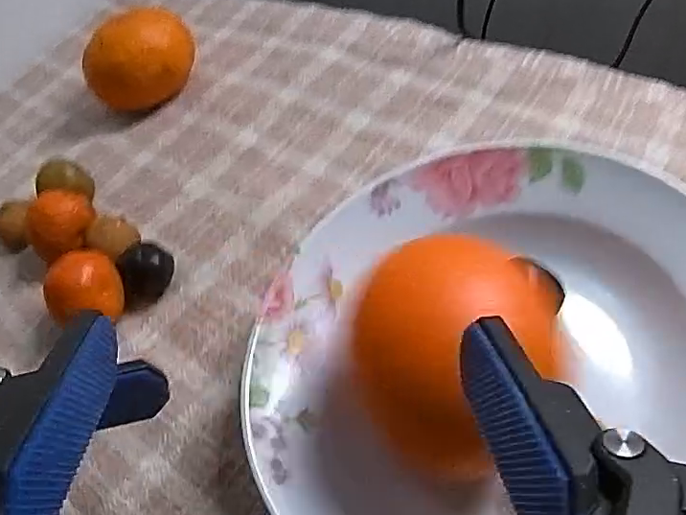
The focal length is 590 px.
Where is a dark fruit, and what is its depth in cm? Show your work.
Location: (144, 267)
Edges: (139, 242), (156, 301)
Span in the image = √((156 - 139)² + (301 - 242)²) = 61 px
Actual span ≈ 2.7 cm
Distance from the camera = focal length · actual span / span in the image = 590 · 2.7 / 61 = 26.1 cm
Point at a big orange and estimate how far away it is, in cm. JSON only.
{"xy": [415, 310], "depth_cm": 14.9}
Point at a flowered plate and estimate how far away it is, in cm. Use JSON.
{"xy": [675, 349], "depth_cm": 16.1}
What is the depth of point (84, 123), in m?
0.382
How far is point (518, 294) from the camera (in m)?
0.147
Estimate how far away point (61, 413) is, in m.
0.086
